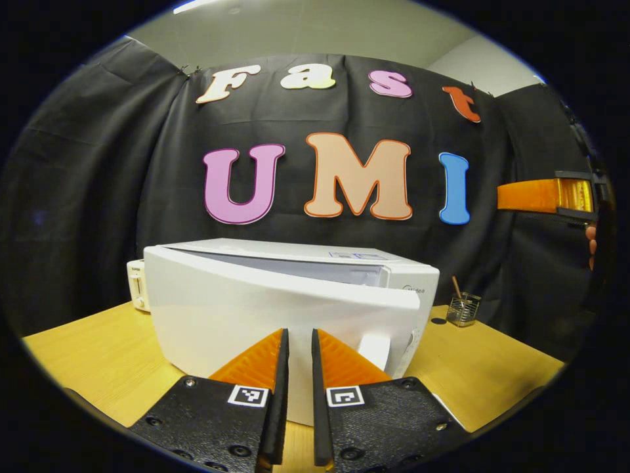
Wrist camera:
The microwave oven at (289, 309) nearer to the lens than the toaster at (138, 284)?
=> yes
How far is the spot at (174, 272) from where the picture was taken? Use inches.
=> 7.8 inches
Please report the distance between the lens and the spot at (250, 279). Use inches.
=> 6.8 inches
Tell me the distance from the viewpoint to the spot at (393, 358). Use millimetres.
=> 146 millimetres
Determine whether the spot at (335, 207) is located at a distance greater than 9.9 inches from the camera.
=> yes
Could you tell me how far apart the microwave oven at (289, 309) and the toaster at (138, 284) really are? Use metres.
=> 0.546 metres
